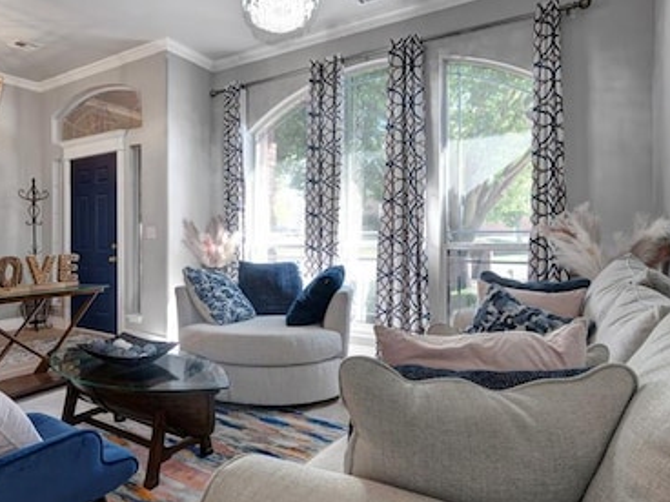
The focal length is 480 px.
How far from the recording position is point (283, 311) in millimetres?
3822

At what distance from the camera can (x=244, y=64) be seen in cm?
490

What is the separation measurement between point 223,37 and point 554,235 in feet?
10.9

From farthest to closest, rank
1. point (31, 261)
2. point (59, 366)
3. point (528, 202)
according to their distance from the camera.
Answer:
point (528, 202), point (31, 261), point (59, 366)

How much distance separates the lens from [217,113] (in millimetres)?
5048

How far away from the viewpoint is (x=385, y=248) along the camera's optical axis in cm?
411

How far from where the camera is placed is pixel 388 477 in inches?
34.7

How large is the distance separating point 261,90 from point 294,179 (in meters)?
1.00

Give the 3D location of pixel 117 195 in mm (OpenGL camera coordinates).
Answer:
(-2395, 610, -4893)

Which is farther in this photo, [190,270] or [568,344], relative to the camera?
[190,270]

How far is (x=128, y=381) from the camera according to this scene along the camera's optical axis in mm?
2046

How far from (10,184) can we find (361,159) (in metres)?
4.06

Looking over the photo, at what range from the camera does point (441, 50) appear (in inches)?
158

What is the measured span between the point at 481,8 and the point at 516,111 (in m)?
0.86

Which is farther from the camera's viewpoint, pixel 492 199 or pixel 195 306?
pixel 492 199

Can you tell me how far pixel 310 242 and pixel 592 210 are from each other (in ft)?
7.03

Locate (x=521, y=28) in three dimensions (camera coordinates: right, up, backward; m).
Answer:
(1.34, 1.67, -3.81)

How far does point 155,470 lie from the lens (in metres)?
2.01

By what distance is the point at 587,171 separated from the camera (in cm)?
365

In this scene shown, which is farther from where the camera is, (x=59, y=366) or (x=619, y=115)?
(x=619, y=115)

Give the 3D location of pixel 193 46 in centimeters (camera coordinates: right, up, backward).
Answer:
(-145, 208, -461)

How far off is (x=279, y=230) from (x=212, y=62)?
1.99 meters

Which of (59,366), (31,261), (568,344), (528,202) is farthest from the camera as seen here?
(528,202)
